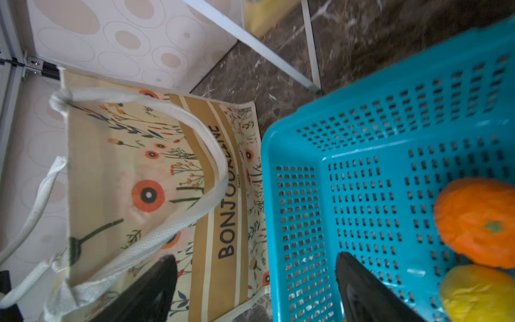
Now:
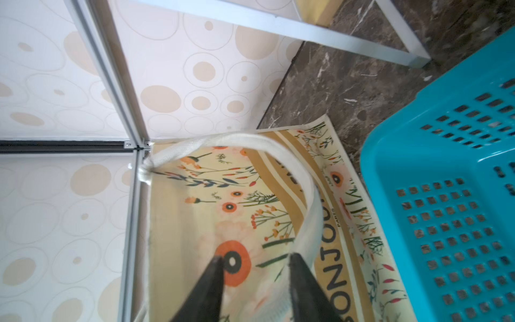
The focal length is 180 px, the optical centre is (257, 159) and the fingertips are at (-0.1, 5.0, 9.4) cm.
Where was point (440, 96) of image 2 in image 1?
[306, 115]
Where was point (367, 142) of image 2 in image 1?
[267, 132]
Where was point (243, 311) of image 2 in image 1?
[153, 229]
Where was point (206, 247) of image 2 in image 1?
[126, 181]
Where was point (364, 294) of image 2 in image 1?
[245, 233]
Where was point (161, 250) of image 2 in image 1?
[82, 175]
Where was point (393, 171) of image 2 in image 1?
[278, 154]
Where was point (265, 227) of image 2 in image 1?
[181, 176]
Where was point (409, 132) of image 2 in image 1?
[290, 132]
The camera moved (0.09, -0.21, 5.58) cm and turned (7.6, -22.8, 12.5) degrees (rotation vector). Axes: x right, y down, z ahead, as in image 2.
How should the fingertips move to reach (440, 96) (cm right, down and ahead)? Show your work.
Match in image 1: (306, 115)
Lens distortion: small
Without the rotation = (306, 115) rotated by (-7.6, 22.8, -12.5) degrees = (383, 114)
Shift in x = 383 - 440 = -57 px
Pixels from centre = 383 - 257 = 126 px
Depth = (focal length * move right - pixels from centre * move ahead) / shift = (180 * 0.09 - 126 * 5.58) / (-57) = (16.2 - 703.08) / (-57) = -686.88 / (-57) = 12.1 cm
Right of the camera ~ 12.3 cm
Down from the camera ~ -4.0 cm
Offset = (right, down, depth) - fingertips = (12.3, -4.0, 12.1) - (-0.1, 5.0, 9.4) = (12.4, -9.0, 2.7) cm
Between the fingers? no
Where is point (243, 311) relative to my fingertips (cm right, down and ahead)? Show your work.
Match in image 1: (153, 229)
Lens distortion: small
Without the rotation = (153, 229) rotated by (-7.6, 22.8, -12.5) degrees = (248, 260)
Shift in y = 260 - 311 = -51 px
Pixels from centre = 260 - 159 = 101 px
Depth = (focal length * move down - pixels from centre * move ahead) / shift = (180 * (-0.21) - 101 * 5.58) / (-51) = (-37.8 - 563.58) / (-51) = -601.38 / (-51) = 11.8 cm
Right of the camera ~ -0.9 cm
Down from the camera ~ 9.3 cm
Offset = (right, down, depth) - fingertips = (-0.9, 9.3, 11.8) - (-0.1, 5.0, 9.4) = (-0.8, 4.3, 2.4) cm
Between the fingers? no
